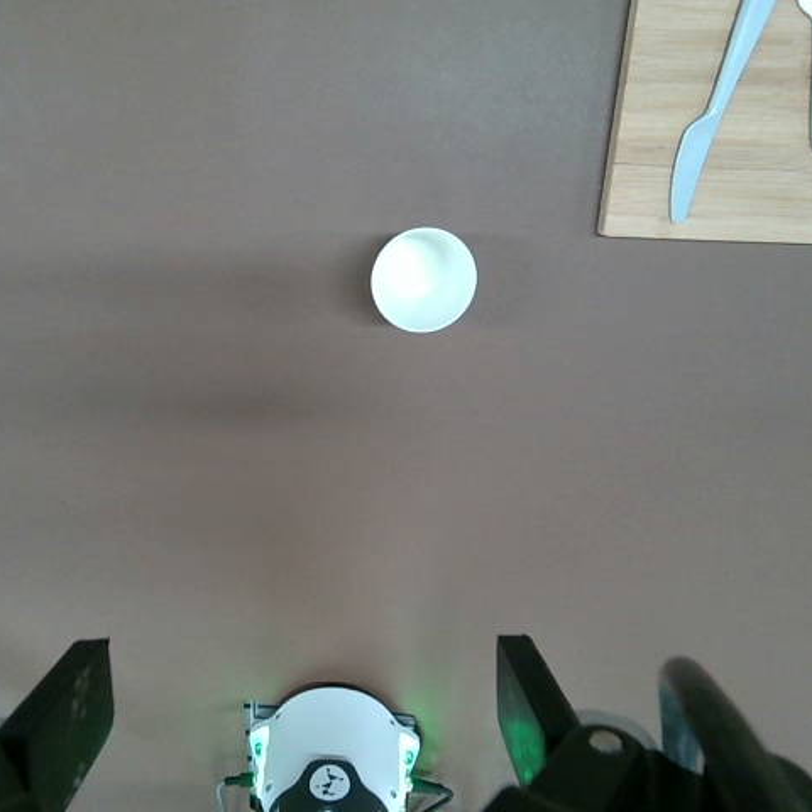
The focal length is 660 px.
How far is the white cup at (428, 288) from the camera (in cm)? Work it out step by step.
Real size ≈ 8.3 cm
Opposite edges: (401, 233), (447, 326)
Size in the image = √((447 - 401)² + (326 - 233)²) = 104 px
Depth = focal length × real size / size in the image = 660 × 8.3 / 104 = 52.7 cm
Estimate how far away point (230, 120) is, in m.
0.519
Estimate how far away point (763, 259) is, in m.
0.541
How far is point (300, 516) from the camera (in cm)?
63.7
